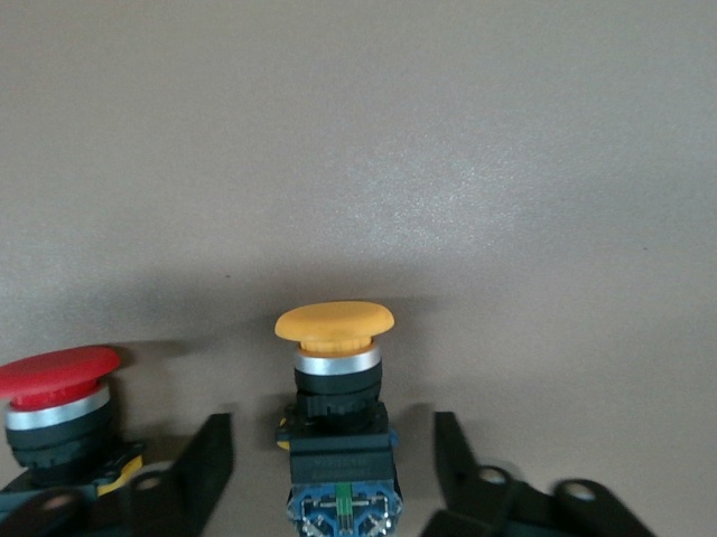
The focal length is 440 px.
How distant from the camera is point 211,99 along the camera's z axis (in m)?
0.158

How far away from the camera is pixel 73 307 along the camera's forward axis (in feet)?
0.527

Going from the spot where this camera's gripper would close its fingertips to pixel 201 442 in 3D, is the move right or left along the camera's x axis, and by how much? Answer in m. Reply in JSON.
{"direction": "left", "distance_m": 0.038}

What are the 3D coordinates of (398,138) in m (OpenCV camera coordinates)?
(0.014, -0.049, 0.161)

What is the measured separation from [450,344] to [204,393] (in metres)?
0.095

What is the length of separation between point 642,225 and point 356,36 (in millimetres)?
129

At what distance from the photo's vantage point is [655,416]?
0.168 meters

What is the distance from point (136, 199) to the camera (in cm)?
15.9

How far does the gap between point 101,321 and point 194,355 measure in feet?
0.121

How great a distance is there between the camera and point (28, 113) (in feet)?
0.515

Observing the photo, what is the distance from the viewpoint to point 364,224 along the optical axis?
0.531 ft

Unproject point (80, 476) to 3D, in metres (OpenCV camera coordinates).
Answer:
(-0.094, 0.069, 0.144)

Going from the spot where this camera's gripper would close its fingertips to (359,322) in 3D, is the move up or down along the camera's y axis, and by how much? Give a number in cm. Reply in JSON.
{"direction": "up", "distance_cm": 4.2}

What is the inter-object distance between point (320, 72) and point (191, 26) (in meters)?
0.050

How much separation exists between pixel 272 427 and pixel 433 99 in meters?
0.138

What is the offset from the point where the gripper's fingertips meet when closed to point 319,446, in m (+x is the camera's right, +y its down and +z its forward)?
(-0.003, -0.002, -0.022)

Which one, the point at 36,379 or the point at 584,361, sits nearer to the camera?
the point at 36,379

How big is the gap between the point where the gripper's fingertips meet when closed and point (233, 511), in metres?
0.051

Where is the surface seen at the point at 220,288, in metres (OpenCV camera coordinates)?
(-0.053, 0.007, 0.162)

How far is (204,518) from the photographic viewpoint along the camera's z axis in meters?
0.127

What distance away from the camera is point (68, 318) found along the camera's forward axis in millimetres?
161

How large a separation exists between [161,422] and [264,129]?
11.7 cm

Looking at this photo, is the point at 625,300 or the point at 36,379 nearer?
the point at 36,379

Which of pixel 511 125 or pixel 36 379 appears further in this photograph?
pixel 511 125

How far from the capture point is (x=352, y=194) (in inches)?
6.35
